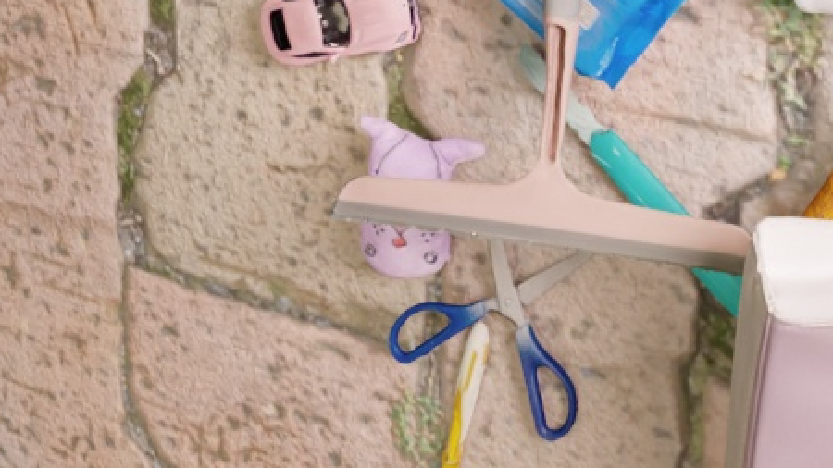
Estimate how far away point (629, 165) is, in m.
1.01
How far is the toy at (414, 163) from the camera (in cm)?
109.3
